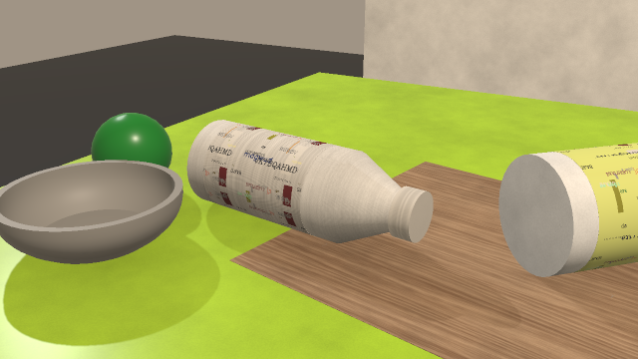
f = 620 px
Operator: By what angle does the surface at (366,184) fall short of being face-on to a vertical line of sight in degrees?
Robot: 43 deg.
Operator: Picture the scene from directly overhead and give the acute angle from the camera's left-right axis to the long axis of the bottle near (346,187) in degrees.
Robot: 36 deg.
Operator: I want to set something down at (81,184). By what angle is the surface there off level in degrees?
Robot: 66 deg.
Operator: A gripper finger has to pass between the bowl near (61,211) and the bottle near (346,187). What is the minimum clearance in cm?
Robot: 1.2 centimeters.
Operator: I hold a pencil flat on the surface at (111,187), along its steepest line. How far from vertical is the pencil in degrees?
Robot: 33 deg.
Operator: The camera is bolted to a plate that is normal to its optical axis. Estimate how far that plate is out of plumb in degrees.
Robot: 22 deg.
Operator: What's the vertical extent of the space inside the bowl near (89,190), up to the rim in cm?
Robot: 2.7 centimeters.
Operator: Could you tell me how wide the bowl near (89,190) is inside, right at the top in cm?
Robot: 9.9 centimeters.
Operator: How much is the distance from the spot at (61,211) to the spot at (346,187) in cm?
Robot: 18.9 centimeters.
